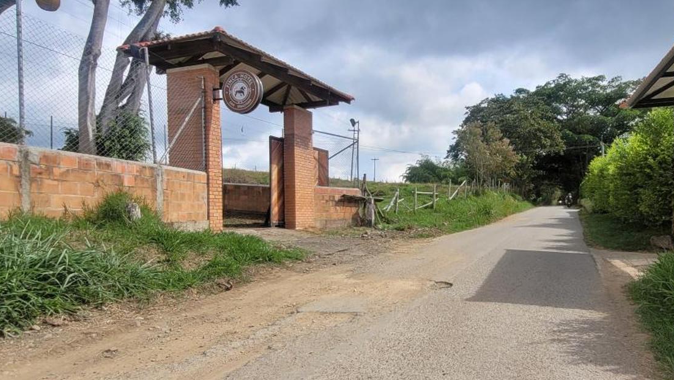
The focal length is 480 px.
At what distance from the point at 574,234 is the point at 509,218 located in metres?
9.66

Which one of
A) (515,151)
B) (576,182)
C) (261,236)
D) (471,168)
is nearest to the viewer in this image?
(261,236)

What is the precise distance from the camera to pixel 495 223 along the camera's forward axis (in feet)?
64.1

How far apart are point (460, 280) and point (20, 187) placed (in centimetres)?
539

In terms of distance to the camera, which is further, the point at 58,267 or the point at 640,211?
the point at 640,211

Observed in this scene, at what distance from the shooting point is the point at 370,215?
1334 centimetres

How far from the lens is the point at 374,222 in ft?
43.6

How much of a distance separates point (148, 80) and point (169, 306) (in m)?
4.24

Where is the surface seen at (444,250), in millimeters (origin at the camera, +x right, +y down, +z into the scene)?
(2225, 1260, 9533)

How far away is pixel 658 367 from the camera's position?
2970mm

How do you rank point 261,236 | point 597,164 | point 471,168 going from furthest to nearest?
point 471,168 → point 597,164 → point 261,236

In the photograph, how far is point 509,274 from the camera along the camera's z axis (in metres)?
6.61

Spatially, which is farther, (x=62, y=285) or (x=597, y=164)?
(x=597, y=164)

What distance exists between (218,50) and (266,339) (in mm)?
7081

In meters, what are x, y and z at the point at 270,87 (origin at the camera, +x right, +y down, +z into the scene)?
(-1.49, -2.40, 11.92)

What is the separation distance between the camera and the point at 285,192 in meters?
11.7

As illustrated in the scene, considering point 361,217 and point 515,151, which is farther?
point 515,151

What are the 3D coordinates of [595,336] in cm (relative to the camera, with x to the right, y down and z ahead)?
(214, 121, 369)

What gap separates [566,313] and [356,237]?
704 cm

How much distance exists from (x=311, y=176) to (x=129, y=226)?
586 centimetres

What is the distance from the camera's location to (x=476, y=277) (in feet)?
20.9

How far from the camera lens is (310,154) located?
12.0m

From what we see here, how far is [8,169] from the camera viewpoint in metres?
5.84
